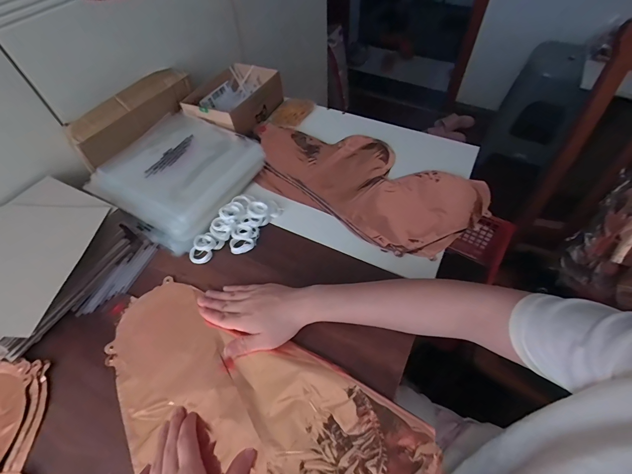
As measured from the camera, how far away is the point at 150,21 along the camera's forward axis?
677mm

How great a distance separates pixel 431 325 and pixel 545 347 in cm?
11.1

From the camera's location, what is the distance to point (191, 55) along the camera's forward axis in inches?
28.65

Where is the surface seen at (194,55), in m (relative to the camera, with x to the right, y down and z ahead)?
(-0.283, -0.423, 0.727)

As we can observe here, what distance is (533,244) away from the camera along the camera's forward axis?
946 mm

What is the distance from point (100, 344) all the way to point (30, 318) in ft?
0.269

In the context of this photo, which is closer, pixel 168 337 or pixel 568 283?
pixel 168 337

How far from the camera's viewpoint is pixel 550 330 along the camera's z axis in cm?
27.9

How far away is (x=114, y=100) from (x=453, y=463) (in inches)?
29.77

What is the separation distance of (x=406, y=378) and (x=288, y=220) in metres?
0.839

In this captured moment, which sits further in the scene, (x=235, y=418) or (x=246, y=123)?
(x=246, y=123)

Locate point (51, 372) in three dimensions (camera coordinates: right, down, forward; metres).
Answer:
(-0.327, 0.167, 0.385)

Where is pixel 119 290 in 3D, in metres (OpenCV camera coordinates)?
(-0.283, 0.077, 0.449)

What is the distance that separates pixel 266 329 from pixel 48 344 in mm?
287

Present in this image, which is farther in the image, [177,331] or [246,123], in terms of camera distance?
[246,123]

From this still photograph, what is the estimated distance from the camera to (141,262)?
0.475 m

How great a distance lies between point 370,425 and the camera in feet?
1.112

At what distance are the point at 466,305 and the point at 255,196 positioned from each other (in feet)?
1.186

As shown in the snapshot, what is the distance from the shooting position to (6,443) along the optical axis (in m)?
0.342

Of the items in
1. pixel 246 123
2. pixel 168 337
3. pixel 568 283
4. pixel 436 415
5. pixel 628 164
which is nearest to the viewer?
pixel 168 337

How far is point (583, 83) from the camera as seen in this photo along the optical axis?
1.581m

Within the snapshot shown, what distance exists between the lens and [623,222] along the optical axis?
732 mm

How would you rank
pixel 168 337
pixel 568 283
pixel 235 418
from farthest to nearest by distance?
pixel 568 283, pixel 168 337, pixel 235 418
